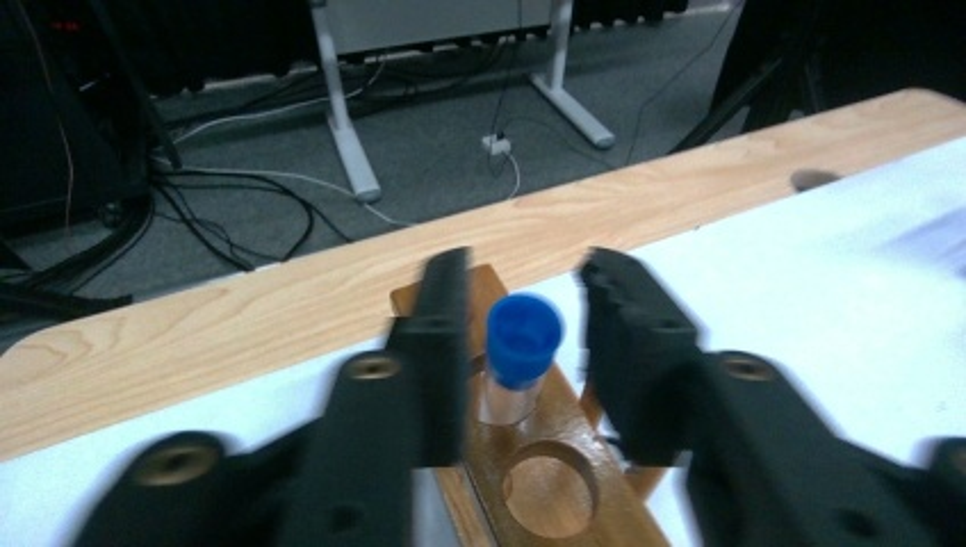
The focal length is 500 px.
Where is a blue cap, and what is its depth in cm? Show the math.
Position in the image: (525, 327)
Edges: (524, 295), (524, 388)
Span in pixels = 388 - 295 = 93 px
True span ≈ 1.7 cm
Distance = focal length · true span / span in pixels = 500 · 1.7 / 93 = 9.1 cm
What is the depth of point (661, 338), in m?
0.075
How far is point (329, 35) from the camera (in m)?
1.338
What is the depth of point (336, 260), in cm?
31.8
